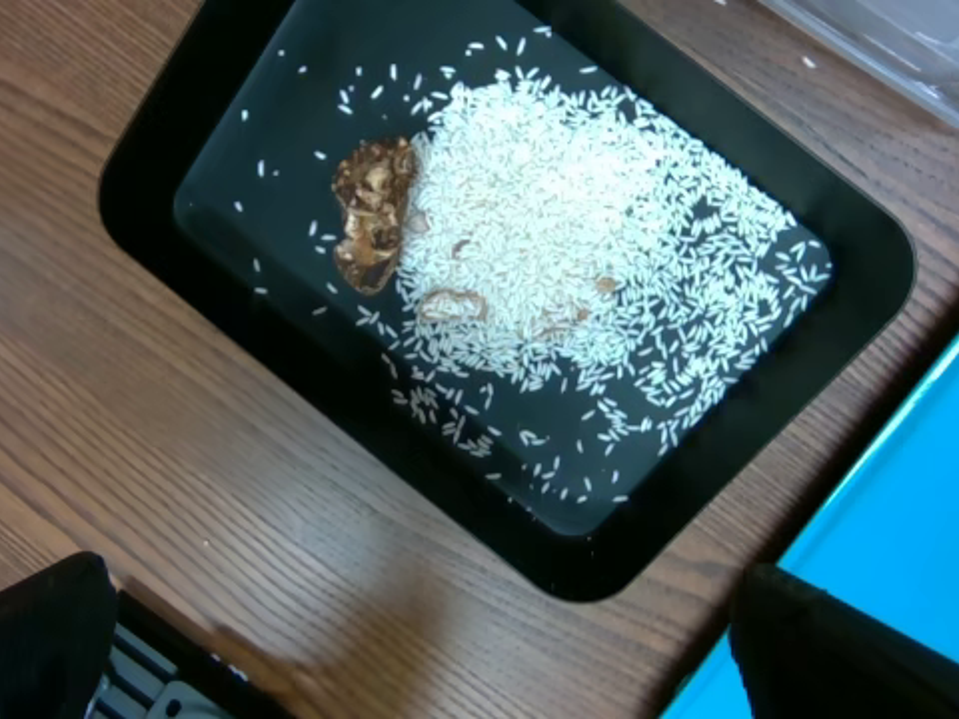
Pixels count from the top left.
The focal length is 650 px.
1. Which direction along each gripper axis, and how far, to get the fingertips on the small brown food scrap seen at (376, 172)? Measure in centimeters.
Move the gripper 2 centimeters to the left, 3 centimeters up and 19 centimeters forward.
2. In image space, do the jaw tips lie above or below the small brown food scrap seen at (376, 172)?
The jaw tips appear below the small brown food scrap seen at (376, 172) in the picture.
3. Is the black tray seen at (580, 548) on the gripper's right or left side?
For the black tray seen at (580, 548), it's right.
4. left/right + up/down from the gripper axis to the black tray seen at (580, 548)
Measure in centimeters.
The sideways and vertical offset from the gripper's axis to the black tray seen at (580, 548) is 7 centimeters to the right and 13 centimeters down.
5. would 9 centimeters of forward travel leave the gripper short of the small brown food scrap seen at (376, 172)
yep
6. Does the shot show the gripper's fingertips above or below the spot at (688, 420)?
The gripper's fingertips appear below the spot at (688, 420) in the shot.
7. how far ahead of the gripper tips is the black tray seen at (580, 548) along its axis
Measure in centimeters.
Close to 15 centimeters.
